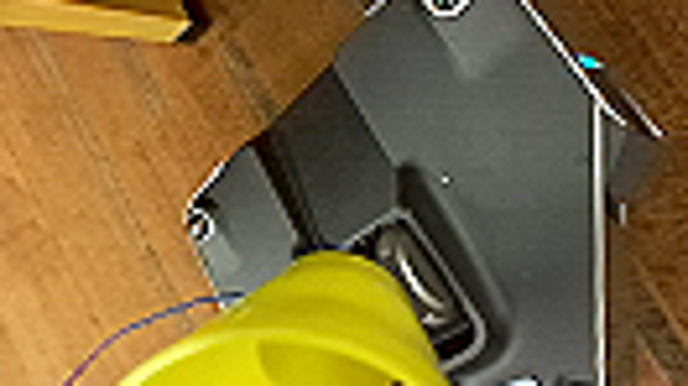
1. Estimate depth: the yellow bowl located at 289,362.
I'd say 146 millimeters.
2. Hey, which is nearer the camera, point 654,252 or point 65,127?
Should be point 654,252.
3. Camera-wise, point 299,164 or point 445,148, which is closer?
That would be point 445,148.
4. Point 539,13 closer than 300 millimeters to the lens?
no
